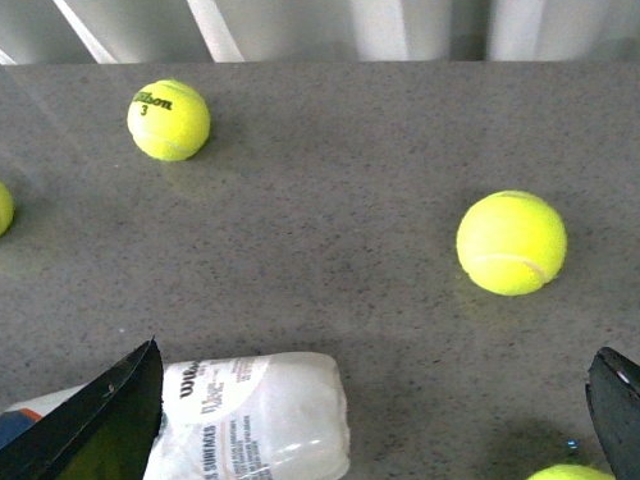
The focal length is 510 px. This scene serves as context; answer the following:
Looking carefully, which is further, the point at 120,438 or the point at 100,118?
the point at 100,118

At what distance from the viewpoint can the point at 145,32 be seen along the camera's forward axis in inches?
22.04

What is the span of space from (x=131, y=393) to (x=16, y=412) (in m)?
0.272

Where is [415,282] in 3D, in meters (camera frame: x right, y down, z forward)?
(0.069, 0.031, 0.369)

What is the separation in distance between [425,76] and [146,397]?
17.60 inches

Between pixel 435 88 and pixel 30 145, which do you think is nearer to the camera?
pixel 435 88

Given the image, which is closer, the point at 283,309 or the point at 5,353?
the point at 283,309

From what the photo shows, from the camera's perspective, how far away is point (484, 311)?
1.140 ft

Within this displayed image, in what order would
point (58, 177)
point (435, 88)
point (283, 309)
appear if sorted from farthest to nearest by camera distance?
point (58, 177) > point (435, 88) > point (283, 309)

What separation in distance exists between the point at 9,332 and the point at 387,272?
0.311m

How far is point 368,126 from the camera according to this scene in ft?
1.509

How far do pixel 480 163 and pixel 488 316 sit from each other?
13.6 cm

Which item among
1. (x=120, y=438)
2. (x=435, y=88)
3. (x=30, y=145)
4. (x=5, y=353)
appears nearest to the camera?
(x=120, y=438)

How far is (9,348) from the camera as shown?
40.7 centimetres

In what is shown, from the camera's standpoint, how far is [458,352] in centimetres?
33.6

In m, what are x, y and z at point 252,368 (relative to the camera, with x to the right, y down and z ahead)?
(-0.040, 0.075, 0.300)

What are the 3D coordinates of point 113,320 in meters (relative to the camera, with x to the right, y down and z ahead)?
(-0.163, 0.064, 0.402)

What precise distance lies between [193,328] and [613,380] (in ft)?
1.088

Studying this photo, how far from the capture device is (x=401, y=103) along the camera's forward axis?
1.532ft

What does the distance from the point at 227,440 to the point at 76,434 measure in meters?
0.211

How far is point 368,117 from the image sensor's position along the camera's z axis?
1.528ft

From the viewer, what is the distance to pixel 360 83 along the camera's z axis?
1.609 ft

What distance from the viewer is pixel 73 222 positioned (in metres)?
0.467
